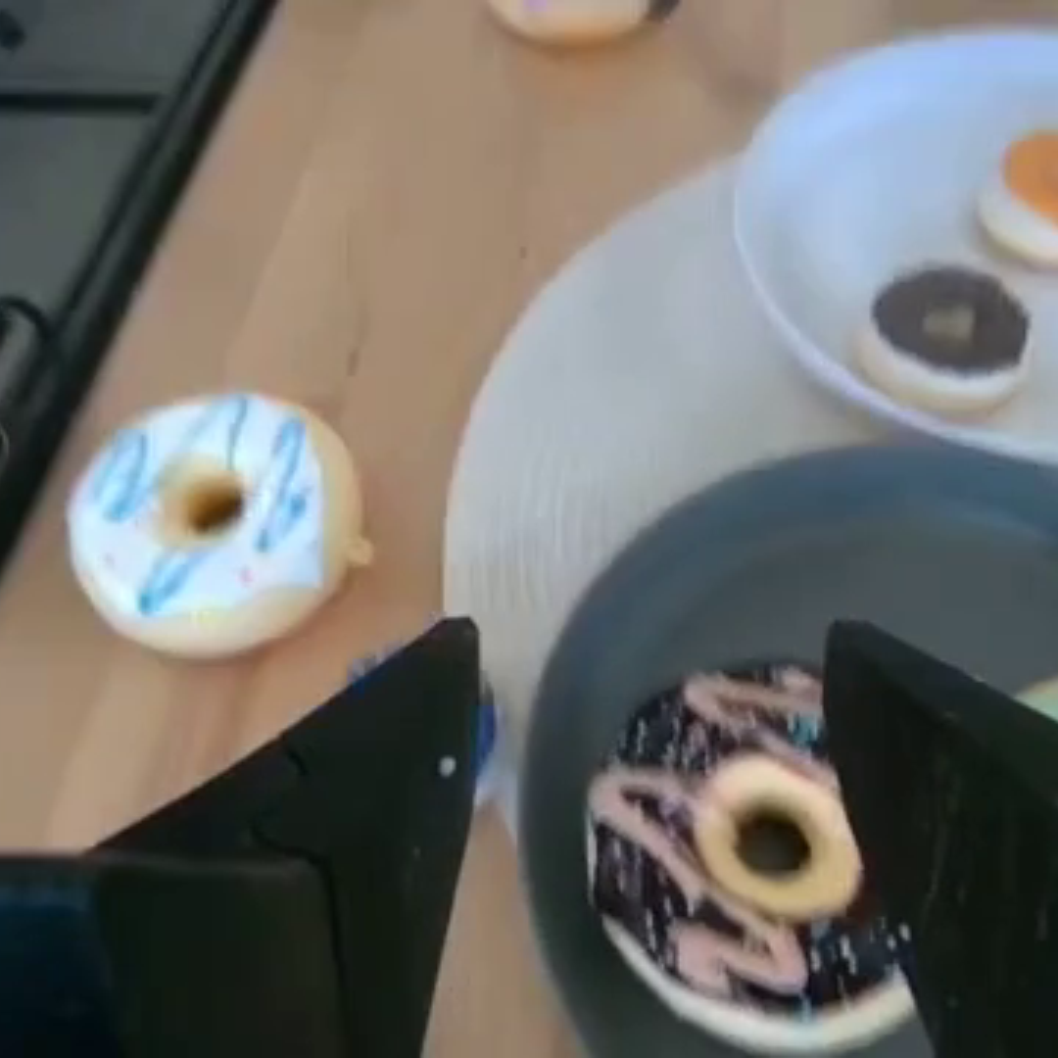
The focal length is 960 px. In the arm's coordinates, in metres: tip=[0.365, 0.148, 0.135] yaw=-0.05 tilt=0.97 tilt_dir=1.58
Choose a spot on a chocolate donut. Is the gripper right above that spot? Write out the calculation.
Chocolate donut: pixel (756, 853)
Spot straight below the gripper: (655, 907)
Error right in the picture ≈ 0.023 m
Error up in the picture ≈ 0.013 m
Picture right, in the arm's axes = (cos(yaw), sin(yaw)) = (cos(-0.05), sin(-0.05)) = (0.999, -0.050)
Picture up, in the arm's axes = (-sin(yaw), cos(yaw)) = (0.050, 0.999)
Move = error right × picture right + error up × picture up = 0.023 × (0.999, -0.050) + 0.013 × (0.050, 0.999) = (0.024, 0.012) m
Target = tip + move = (0.365, 0.148) + (0.024, 0.012) = (0.389, 0.160) m
Length of the move = √(0.024² + 0.012²) = 0.027 m
Lined up (within 0.02 m)? 0.027 ≥ 0.02, so no
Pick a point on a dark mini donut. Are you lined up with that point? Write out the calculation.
Dark mini donut: pixel (950, 324)
Spot straight below the gripper: (655, 907)
Error right in the picture ≈ 0.097 m
Error up in the picture ≈ 0.165 m
Picture right, in the arm's axes = (cos(yaw), sin(yaw)) = (cos(-0.05), sin(-0.05)) = (0.999, -0.050)
Picture up, in the arm's axes = (-sin(yaw), cos(yaw)) = (0.050, 0.999)
Move = error right × picture right + error up × picture up = 0.097 × (0.999, -0.050) + 0.165 × (0.050, 0.999) = (0.105, 0.160) m
Target = tip + move = (0.365, 0.148) + (0.105, 0.160) = (0.470, 0.308) m
Length of the move = √(0.105² + 0.160²) = 0.191 m
Lined up (within 0.02 m)? 0.191 ≥ 0.02, so no
